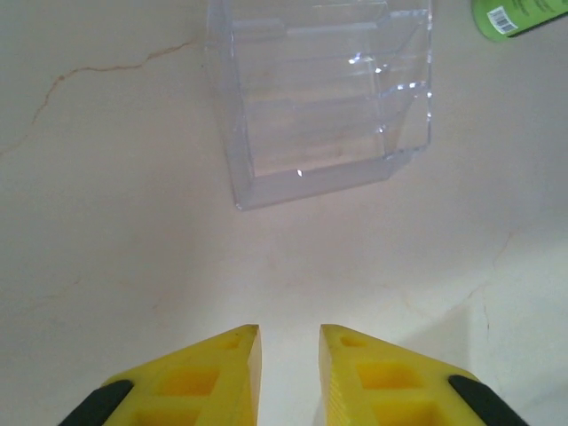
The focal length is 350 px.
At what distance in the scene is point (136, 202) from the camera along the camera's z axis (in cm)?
18.9

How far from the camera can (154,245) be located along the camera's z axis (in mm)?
194

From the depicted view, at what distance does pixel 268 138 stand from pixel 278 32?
0.06 m

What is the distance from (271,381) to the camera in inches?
8.78

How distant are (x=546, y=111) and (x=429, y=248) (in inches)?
5.94

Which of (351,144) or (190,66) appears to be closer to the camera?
(190,66)

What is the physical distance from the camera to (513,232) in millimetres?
275

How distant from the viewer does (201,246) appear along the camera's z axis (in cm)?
20.2

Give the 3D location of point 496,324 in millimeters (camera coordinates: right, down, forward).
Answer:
(171, 90, 279)

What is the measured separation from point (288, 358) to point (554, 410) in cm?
26.6

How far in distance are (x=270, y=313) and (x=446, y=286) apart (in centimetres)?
13.7

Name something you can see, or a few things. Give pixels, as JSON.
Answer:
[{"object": "clear plastic box", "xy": [325, 97]}]

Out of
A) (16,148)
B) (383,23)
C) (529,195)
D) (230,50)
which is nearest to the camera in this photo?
(16,148)

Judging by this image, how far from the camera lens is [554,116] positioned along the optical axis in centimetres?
27.8

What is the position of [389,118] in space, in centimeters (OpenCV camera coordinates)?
(7.0, -6.3, 23.2)

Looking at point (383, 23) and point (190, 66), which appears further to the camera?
point (383, 23)

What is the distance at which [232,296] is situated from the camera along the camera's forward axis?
0.690ft

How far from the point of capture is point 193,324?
205 mm
